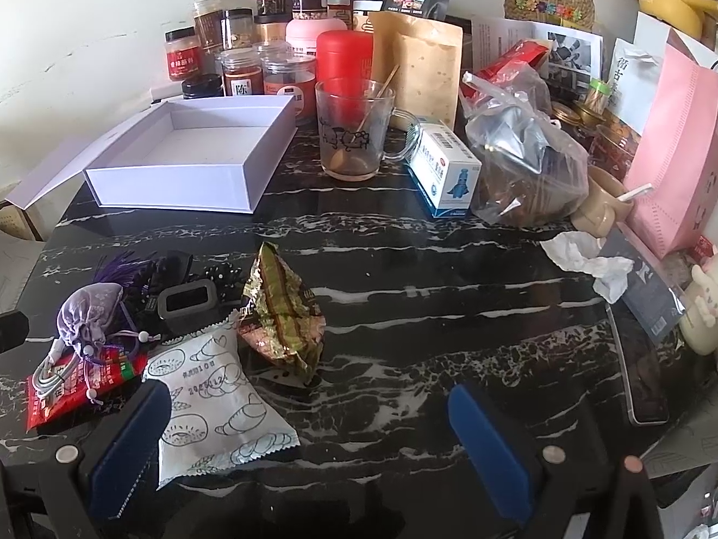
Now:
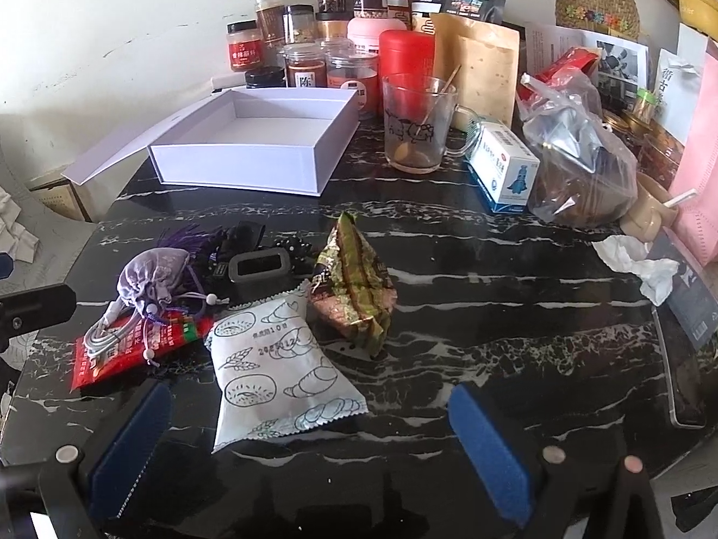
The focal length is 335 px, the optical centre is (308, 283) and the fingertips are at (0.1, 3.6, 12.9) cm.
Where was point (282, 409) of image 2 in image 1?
[216, 446]
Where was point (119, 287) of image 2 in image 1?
[58, 327]
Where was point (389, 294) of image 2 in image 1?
[317, 322]
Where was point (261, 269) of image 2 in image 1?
[188, 304]
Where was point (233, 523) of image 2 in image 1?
out of view
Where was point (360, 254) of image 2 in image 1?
[284, 284]
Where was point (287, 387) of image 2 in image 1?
[218, 426]
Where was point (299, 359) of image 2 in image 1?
[227, 398]
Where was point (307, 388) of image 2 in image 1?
[237, 426]
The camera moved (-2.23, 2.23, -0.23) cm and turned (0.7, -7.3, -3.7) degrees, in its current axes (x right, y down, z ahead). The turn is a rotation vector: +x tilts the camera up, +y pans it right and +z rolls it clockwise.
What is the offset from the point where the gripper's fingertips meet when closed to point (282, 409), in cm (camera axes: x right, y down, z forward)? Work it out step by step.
In image 1: (216, 446)
Lens distortion: too large to triangulate
Depth by eye ≈ 17.8 cm
Right of the camera ≈ -1.5 cm
Down from the camera ≈ 7.1 cm
From the fingertips = (right, down, depth) - fingertips = (-1.5, 7.1, 17.8) - (0.1, 3.6, 12.9) = (-1.6, 3.5, 4.9) cm
Would the fingertips close on that exact spot? no
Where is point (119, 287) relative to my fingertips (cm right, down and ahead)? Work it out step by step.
In image 1: (58, 327)
Lens distortion: too large to triangulate
Depth by eye ≈ 22.5 cm
Right of the camera ≈ -14.4 cm
Down from the camera ≈ 0.3 cm
From the fingertips = (right, down, depth) - fingertips = (-14.4, 0.3, 22.5) - (0.1, 3.6, 12.9) = (-14.5, -3.3, 9.6) cm
Would the fingertips close on that exact spot? no
